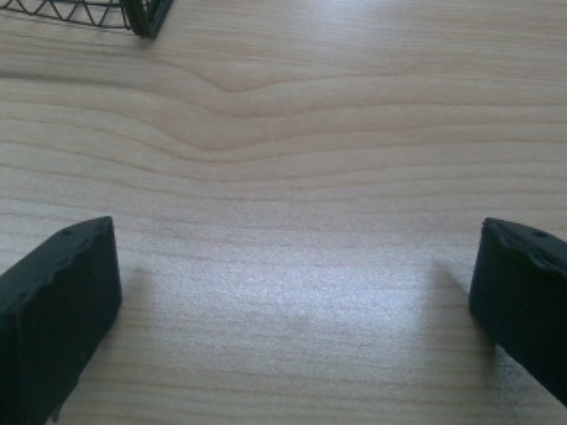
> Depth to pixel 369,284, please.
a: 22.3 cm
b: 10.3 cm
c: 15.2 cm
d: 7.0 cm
b
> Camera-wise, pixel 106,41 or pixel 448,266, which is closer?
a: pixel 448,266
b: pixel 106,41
a
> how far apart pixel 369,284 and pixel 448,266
2.2 cm
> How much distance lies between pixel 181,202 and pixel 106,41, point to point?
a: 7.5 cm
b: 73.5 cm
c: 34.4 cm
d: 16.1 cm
a
